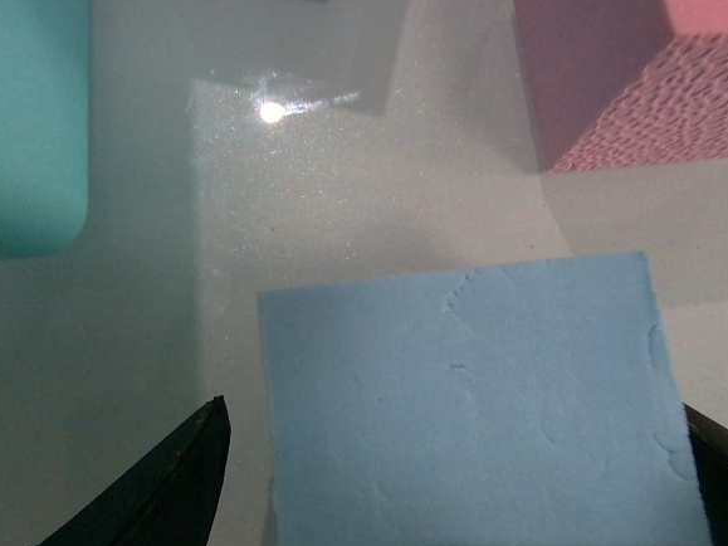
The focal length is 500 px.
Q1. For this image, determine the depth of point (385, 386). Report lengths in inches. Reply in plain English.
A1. Point (385, 386) appears at a camera distance of 3.0 inches.

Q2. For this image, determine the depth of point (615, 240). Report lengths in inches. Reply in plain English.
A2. Point (615, 240) appears at a camera distance of 5.8 inches.

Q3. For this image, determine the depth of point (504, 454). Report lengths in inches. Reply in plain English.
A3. Point (504, 454) appears at a camera distance of 2.9 inches.

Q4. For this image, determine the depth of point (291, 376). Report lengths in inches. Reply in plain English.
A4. Point (291, 376) appears at a camera distance of 3.0 inches.

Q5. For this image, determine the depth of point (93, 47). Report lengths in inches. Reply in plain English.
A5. Point (93, 47) appears at a camera distance of 6.1 inches.

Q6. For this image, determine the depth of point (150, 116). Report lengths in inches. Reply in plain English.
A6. Point (150, 116) appears at a camera distance of 6.0 inches.

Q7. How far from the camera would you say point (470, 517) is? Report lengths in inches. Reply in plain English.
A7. Point (470, 517) appears at a camera distance of 2.8 inches.

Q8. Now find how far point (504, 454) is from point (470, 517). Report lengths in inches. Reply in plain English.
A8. The real-world distance between point (470, 517) and point (504, 454) is approximately 0.4 inches.

